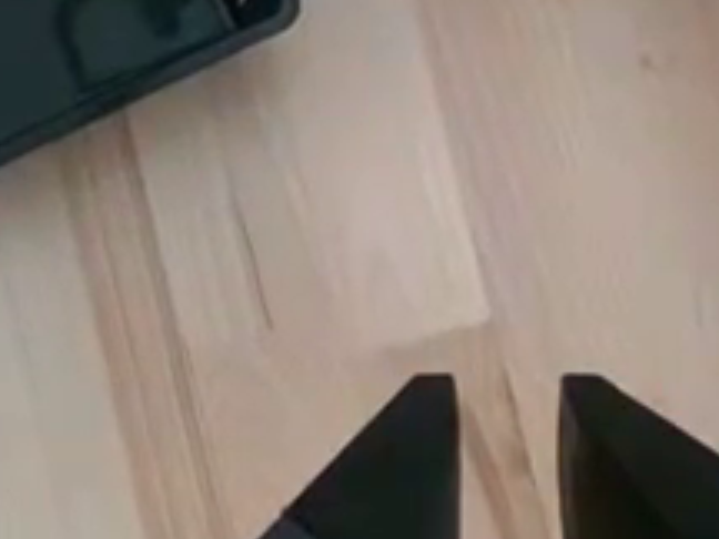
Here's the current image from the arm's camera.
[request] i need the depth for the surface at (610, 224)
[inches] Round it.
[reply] 14
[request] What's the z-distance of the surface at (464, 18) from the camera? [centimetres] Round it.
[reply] 35
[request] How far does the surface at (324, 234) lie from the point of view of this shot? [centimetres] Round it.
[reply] 34
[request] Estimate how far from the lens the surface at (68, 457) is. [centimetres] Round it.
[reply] 34
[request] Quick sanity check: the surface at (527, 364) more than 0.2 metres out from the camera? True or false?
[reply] true
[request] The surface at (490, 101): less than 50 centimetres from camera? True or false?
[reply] true
